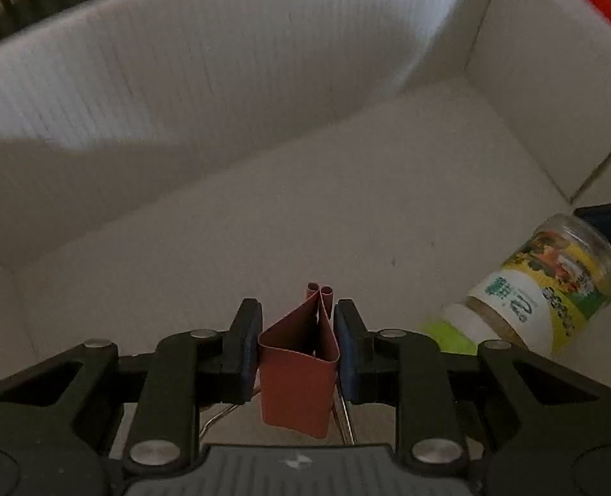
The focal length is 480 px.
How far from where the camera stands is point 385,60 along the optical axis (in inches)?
8.34

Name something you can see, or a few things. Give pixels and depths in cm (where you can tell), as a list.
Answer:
- jar [547,282]
- open white cardboard box [237,57]: 16.9 cm
- dark red binder clip [298,372]

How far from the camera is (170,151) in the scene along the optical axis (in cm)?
19.2

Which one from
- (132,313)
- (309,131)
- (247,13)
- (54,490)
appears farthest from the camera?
(309,131)

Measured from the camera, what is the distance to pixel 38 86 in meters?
0.13

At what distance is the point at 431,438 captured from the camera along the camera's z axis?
6.6 cm

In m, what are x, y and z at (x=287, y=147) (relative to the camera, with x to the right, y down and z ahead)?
(-0.009, -0.048, 0.230)

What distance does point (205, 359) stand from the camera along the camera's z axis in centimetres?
10.6

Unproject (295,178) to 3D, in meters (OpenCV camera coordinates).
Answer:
(-0.005, -0.034, 0.234)

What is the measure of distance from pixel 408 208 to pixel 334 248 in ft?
0.14

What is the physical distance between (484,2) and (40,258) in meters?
0.25

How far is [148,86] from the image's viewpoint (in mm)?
159

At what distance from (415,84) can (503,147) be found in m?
0.06

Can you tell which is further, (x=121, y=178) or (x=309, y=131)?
(x=309, y=131)

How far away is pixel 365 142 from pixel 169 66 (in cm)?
11.7

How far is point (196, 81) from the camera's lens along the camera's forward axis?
6.62 inches

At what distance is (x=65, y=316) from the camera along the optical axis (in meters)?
0.20

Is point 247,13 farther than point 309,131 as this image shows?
No
